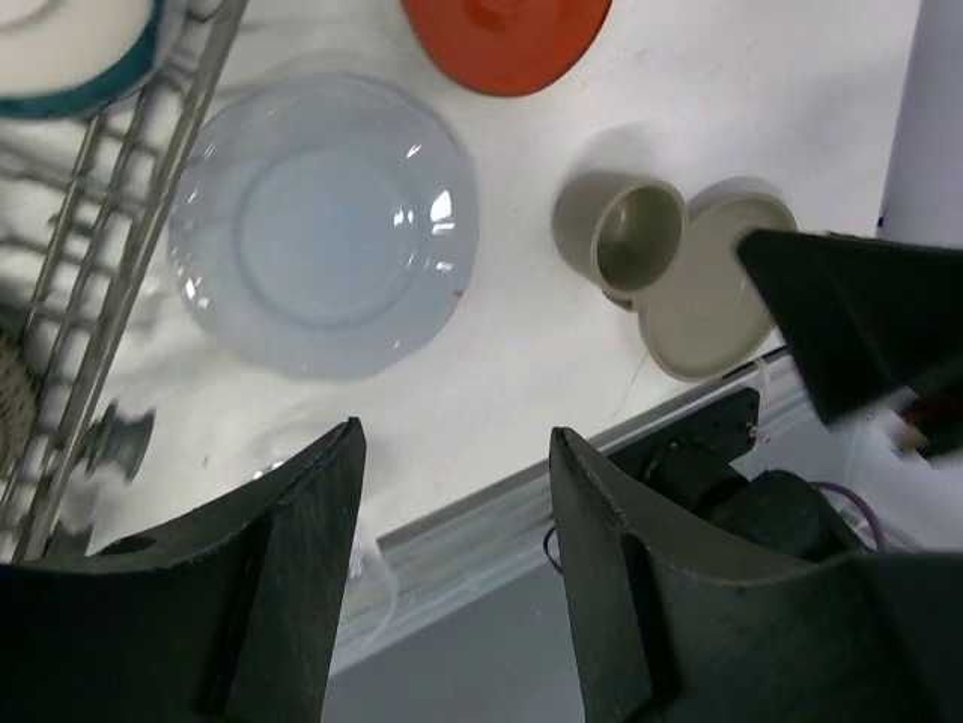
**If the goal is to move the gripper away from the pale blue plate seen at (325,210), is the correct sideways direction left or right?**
right

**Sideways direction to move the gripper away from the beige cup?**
left

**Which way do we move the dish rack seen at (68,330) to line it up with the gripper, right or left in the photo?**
right

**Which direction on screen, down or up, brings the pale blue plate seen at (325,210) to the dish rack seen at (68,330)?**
down

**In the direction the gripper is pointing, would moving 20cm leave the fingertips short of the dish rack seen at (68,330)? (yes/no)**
no

